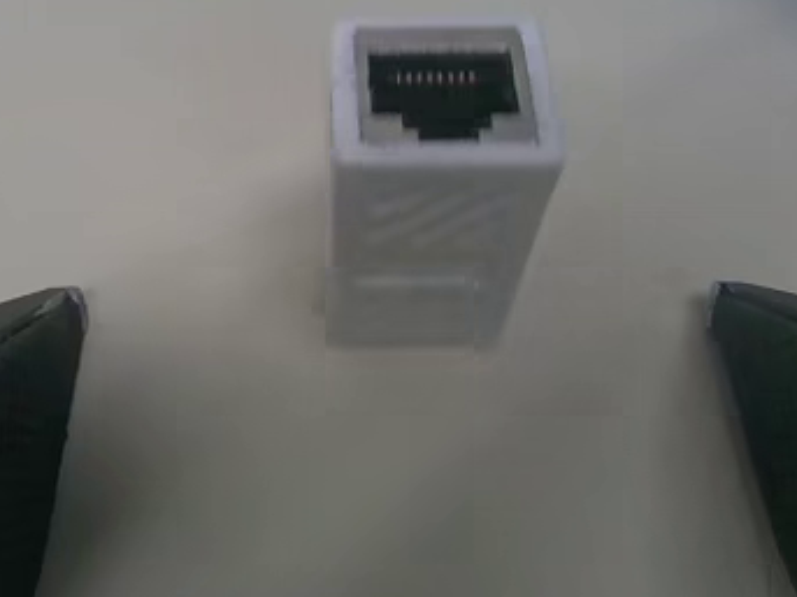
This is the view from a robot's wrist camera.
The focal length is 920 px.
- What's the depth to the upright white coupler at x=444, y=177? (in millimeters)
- 81 millimeters
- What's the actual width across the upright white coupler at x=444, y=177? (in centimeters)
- 2.0 centimeters
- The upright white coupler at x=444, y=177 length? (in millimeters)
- 35 millimeters
